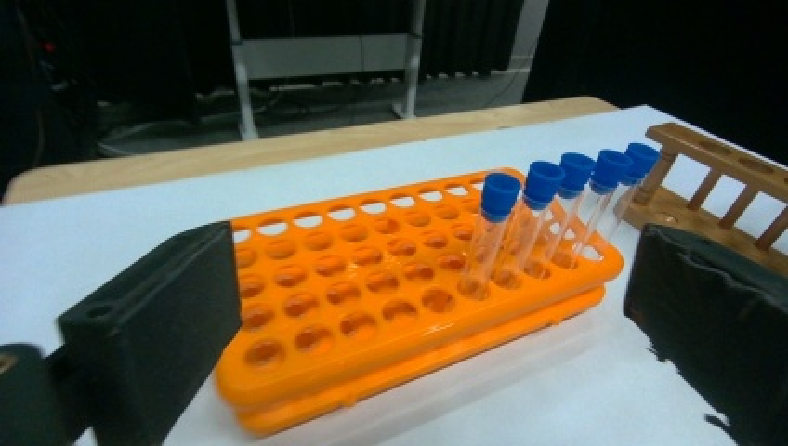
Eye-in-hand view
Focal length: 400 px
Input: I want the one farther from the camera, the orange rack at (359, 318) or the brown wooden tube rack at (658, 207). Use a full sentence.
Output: Comparing the orange rack at (359, 318) with the brown wooden tube rack at (658, 207), the object at greater depth is the brown wooden tube rack.
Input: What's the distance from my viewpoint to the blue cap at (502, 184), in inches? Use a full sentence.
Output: In this image, the depth of the blue cap at (502, 184) is roughly 7.0 in.
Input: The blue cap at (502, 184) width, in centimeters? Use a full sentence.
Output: The real width of the blue cap at (502, 184) is roughly 1.5 cm.
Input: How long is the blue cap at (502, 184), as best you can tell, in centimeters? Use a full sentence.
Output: The length of the blue cap at (502, 184) is about 2.2 cm.
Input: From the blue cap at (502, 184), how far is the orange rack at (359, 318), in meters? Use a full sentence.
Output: The blue cap at (502, 184) and the orange rack at (359, 318) sit about 0.096 m from each other.
